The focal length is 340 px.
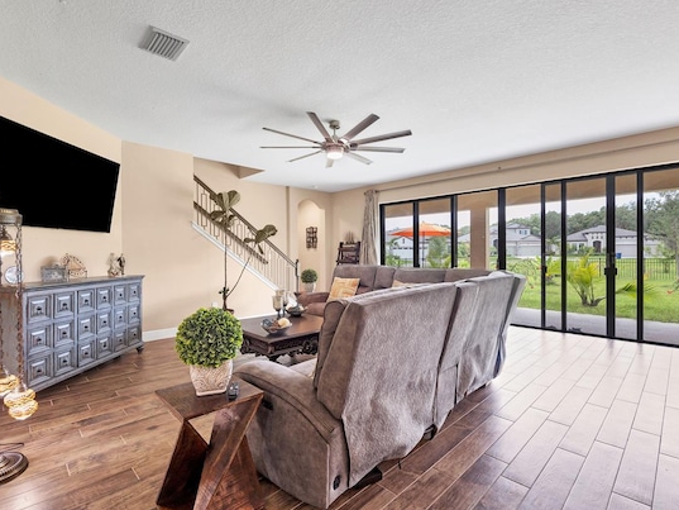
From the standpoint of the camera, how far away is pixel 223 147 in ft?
16.3

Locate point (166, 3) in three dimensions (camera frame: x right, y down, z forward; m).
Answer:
(-1.07, -1.55, 2.08)

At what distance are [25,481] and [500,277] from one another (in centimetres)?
339

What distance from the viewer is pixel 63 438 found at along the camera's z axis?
2.28 meters

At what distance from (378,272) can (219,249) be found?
2728 millimetres

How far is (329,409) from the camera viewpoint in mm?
1621

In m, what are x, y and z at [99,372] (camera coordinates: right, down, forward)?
(-2.55, 1.25, 3.54)

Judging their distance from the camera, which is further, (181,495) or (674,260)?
(674,260)

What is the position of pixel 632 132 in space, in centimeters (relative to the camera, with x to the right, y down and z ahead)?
(374, -157, 444)

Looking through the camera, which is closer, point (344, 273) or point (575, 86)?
point (575, 86)

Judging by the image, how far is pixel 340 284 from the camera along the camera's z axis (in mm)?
5339

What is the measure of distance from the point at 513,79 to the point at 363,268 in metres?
3.23

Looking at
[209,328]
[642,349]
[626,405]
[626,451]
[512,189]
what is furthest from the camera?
[512,189]

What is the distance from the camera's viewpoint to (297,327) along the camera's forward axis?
3.52 meters

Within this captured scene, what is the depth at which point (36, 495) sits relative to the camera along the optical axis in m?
1.75

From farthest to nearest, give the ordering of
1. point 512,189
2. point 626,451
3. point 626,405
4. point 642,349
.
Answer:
point 512,189 → point 642,349 → point 626,405 → point 626,451

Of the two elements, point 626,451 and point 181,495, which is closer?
point 181,495

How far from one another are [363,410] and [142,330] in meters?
3.88

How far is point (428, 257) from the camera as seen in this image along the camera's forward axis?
7117 millimetres

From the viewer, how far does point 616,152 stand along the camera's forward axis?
4.71 m

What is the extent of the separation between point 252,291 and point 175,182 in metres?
2.28

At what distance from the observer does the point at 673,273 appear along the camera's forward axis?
4.56 m

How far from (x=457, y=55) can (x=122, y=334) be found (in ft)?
14.4
